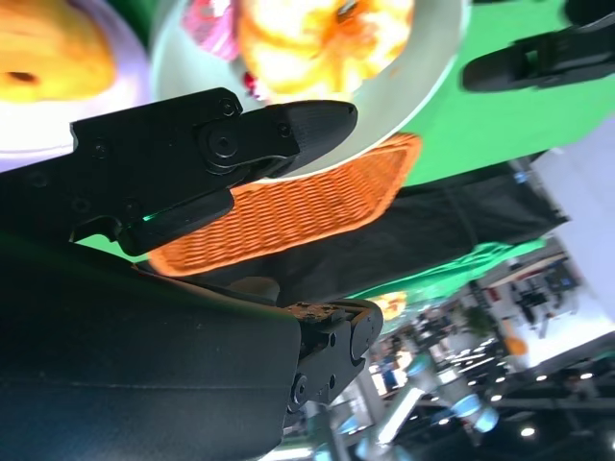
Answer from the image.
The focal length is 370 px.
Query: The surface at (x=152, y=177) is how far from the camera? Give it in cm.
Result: 7.4 cm
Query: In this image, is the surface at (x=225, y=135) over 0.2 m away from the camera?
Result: no
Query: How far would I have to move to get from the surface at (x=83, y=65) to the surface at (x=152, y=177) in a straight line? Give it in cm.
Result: 19.3 cm
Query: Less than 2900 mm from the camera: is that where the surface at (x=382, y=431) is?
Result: yes
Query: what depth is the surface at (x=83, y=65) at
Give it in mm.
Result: 214 mm
